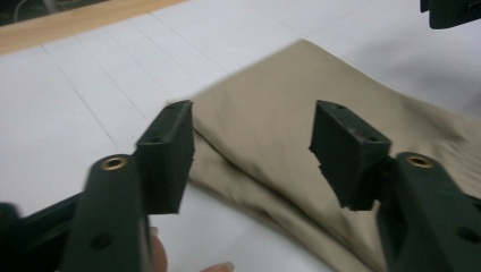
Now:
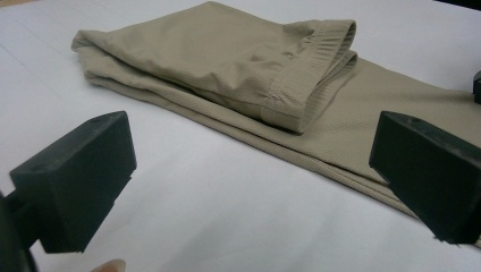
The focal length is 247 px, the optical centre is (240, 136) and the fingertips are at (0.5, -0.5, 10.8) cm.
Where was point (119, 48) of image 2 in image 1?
[216, 134]
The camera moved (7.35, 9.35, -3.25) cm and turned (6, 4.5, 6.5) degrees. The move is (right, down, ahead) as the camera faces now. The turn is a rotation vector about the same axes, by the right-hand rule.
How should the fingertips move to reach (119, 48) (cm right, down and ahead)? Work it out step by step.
Same point in image 1: (216, 134)
Lens distortion: small
Without the rotation = (216, 134) rotated by (-6, -4.5, -6.5) degrees = (197, 164)
Parallax in y = 164 − 48 = 116 px
Pixels from centre = 164 − 136 = 28 px
Depth = (focal length × move down − pixels from centre × move ahead) / parallax = (247 × 9.35 − 28 × (-3.25)) / 116 = (2309.45 − (-91)) / 116 = 2400.45 / 116 = 20.7 cm
Right of the camera = (x − centre x) × depth / focal length = (119 − 240) × 20.7 / 247 = -10.1 cm
Down from the camera = (y − centre y) × depth / focal length = (48 − 136) × 20.7 / 247 = -7.4 cm
Offset = (right, down, depth) − fingertips = (-10.1, -7.4, 20.7) − (0.5, -0.5, 10.8) = (-10.6, -6.9, 9.9) cm
Between the fingers? no
